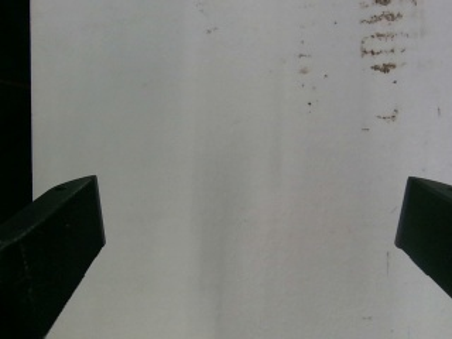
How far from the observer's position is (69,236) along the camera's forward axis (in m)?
0.078

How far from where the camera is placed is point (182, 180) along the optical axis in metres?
0.205

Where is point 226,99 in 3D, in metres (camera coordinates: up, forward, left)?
(0.047, 0.206, 0.000)

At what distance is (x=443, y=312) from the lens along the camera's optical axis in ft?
0.681

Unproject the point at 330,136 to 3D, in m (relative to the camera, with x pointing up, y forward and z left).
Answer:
(0.022, 0.207, -0.070)

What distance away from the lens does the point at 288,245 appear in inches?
8.11

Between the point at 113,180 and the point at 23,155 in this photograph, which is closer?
the point at 113,180

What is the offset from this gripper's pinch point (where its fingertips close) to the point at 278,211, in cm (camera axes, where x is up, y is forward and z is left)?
(-2.1, 9.4, -2.9)

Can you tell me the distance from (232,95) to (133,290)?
0.481ft

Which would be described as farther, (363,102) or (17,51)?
(17,51)

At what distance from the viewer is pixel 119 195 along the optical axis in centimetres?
20.4

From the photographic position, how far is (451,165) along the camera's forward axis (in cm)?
20.8

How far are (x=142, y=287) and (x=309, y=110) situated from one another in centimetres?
16.3

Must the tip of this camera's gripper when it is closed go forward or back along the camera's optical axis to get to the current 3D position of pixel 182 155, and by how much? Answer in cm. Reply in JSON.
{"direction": "forward", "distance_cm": 9.3}

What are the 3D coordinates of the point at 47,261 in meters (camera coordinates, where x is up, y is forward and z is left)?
(-0.021, 0.069, 0.041)

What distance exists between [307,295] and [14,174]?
28.1 centimetres

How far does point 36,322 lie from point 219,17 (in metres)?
0.199

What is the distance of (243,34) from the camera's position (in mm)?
206

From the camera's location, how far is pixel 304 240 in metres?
0.206

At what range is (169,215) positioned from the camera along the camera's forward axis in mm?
205

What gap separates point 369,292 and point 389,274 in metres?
0.018

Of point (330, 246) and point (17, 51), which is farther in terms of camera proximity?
point (17, 51)

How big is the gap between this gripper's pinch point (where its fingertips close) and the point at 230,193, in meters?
0.094

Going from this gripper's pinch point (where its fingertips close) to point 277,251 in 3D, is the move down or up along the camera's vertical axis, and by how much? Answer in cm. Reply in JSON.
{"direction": "down", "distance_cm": 4.9}

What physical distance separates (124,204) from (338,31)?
7.26 inches
